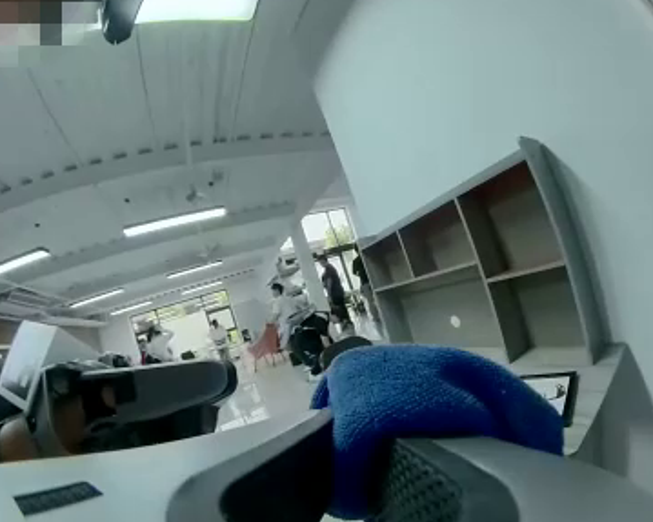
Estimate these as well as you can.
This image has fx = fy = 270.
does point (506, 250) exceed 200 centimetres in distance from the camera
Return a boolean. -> false
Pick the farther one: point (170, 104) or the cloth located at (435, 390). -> point (170, 104)
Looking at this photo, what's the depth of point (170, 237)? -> 371.1 centimetres
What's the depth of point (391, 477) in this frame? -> 7.6 centimetres
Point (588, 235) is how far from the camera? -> 54.7 centimetres
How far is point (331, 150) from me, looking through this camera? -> 314.1 centimetres
